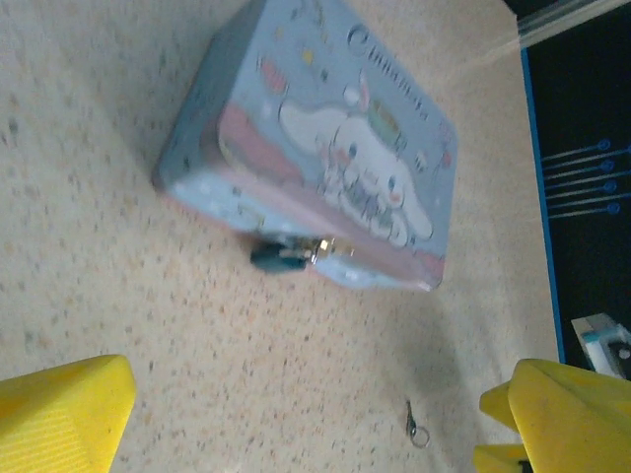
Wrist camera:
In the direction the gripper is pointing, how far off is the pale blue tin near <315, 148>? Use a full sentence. The along-axis distance from the fingertips to the pale blue tin near <315, 148> works out to 11.5 cm.
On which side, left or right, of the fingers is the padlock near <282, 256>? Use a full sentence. To grasp the padlock near <282, 256>, the jaws have to slide left.
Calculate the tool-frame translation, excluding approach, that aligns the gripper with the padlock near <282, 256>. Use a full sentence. In gripper coordinates, pointing the fingers straight at the padlock near <282, 256> calls for a shift of 2.3 cm to the left and 3.9 cm down.
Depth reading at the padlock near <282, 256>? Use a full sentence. The scene depth at the padlock near <282, 256> is 22.2 cm.
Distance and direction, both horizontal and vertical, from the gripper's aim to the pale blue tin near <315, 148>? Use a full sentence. To center the pale blue tin near <315, 148> on the tool axis, the gripper moves 0.3 cm to the left and 2.7 cm up.
